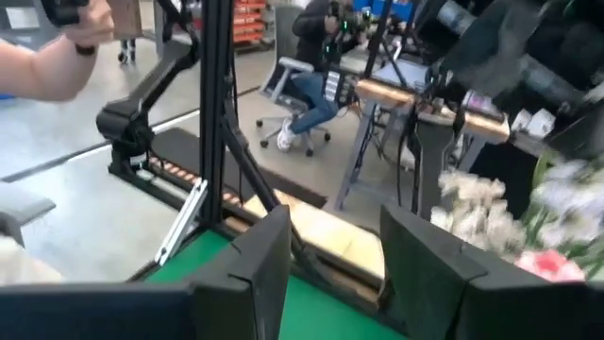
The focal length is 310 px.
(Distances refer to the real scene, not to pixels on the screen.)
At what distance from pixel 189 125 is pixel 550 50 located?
2.85m

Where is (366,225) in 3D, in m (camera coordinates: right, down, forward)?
(0.420, 0.364, 1.935)

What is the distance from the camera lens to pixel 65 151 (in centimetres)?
207.4

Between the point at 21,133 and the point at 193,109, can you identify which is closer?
the point at 21,133

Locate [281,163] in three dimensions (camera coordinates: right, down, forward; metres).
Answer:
(-0.145, -0.029, 2.415)

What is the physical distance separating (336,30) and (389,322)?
171.4 cm

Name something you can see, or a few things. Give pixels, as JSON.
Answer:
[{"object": "office chair", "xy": [294, 90]}]

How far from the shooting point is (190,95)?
3.26 meters

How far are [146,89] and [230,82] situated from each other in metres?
0.27

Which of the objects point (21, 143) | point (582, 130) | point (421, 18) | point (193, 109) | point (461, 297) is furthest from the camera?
point (193, 109)

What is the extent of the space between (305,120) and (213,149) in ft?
6.08

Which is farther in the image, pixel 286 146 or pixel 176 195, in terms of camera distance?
pixel 286 146

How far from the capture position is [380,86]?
5.629ft

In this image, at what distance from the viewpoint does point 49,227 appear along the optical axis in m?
1.54

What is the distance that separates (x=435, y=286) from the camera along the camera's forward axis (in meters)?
0.07

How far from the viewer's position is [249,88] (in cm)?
369.5

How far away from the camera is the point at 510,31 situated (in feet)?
0.63

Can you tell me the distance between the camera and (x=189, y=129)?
2.71 metres
